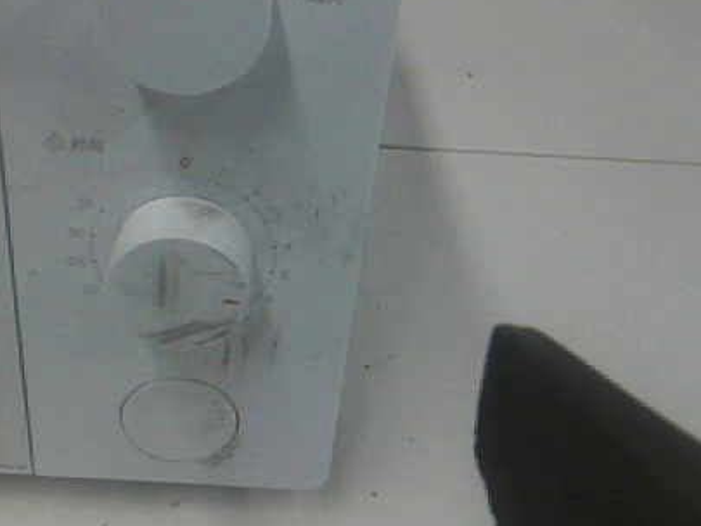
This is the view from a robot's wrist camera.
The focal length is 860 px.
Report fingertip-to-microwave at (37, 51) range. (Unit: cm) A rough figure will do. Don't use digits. Eleven centimetres.
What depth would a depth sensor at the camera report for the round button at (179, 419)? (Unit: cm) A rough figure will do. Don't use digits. Twenty-six centimetres.
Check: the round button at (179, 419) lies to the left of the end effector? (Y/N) Y.
